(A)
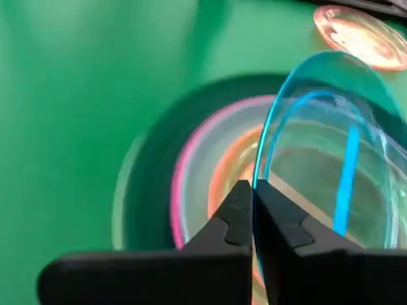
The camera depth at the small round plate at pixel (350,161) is 6 inches.
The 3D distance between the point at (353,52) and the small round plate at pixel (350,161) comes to 12 inches.
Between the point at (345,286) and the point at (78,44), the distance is 13 inches.
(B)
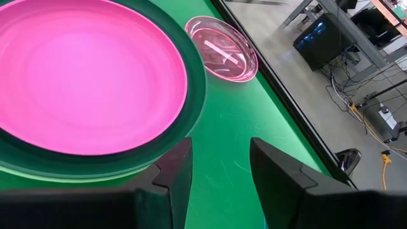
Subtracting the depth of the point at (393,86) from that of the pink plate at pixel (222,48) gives -98 inches.
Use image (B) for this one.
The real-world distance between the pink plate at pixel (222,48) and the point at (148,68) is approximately 7 inches.
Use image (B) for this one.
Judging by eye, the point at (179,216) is 3 inches from the camera.
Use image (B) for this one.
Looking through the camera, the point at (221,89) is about 13 inches away.
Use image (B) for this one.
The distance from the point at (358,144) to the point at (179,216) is 106 inches.
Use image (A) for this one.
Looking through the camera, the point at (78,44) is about 12 inches away.
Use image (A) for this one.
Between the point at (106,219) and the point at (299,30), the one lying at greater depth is the point at (299,30).
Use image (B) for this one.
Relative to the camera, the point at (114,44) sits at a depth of 10 inches.
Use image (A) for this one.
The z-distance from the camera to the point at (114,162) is 8 inches.
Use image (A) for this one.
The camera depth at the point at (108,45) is 12 inches.
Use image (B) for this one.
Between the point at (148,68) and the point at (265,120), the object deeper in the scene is the point at (265,120).
